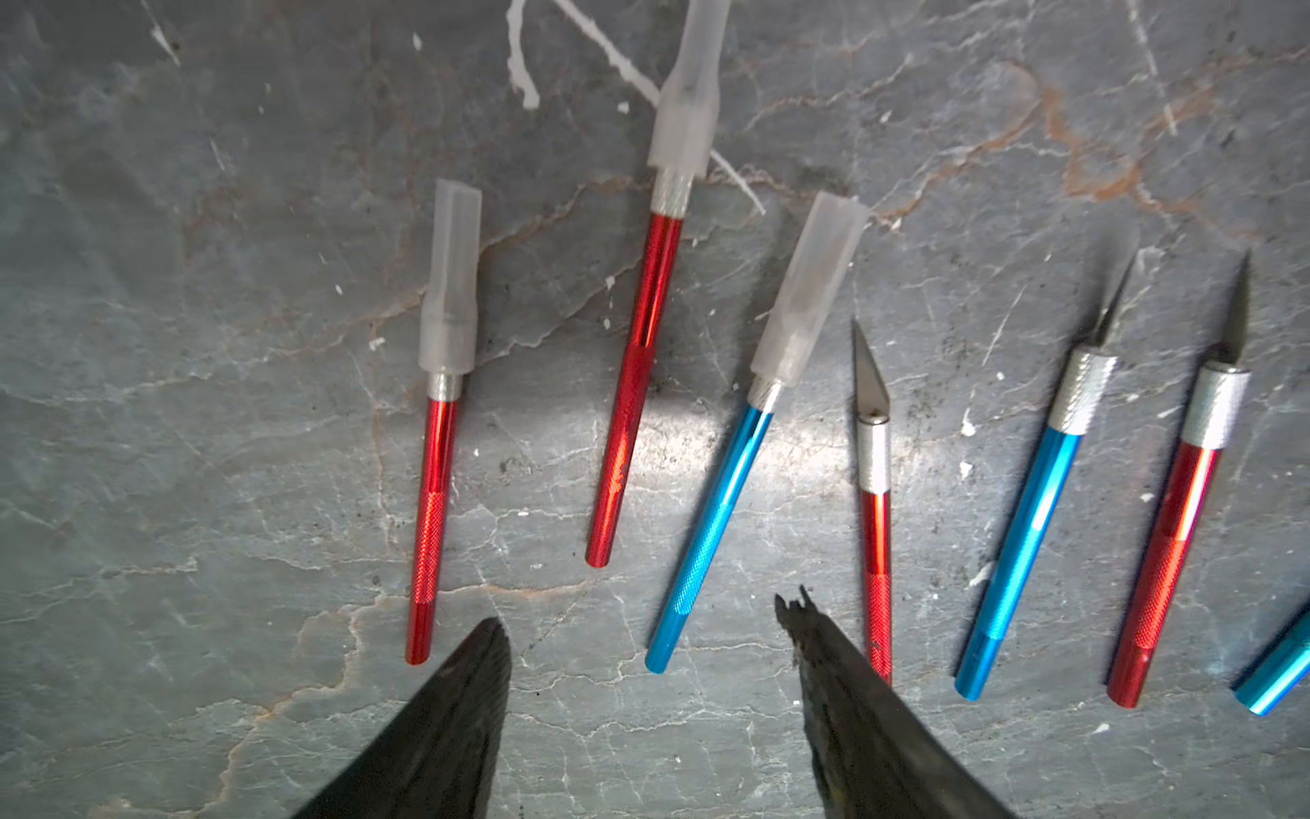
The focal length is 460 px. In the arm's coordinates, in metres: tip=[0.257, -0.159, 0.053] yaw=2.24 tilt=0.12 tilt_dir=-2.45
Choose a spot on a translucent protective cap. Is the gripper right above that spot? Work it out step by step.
Translucent protective cap: pixel (825, 254)
Where the gripper would land: (654, 520)
Error right in the picture ≈ 0.037 m
Error up in the picture ≈ 0.071 m
Picture right, in the arm's axes = (cos(yaw), sin(yaw)) = (cos(2.24), sin(2.24)) = (-0.620, 0.784)
Picture up, in the arm's axes = (-sin(yaw), cos(yaw)) = (-0.784, -0.620)
Move = error right × picture right + error up × picture up = 0.037 × (-0.620, 0.784) + 0.071 × (-0.784, -0.620) = (-0.079, -0.015) m
Target = tip + move = (0.257, -0.159) + (-0.079, -0.015) = (0.178, -0.174) m
Length of the move = √((-0.079)² + (-0.015)²) = 0.080 m
Lined up (within 0.02 m)? 0.080 ≥ 0.02, so no
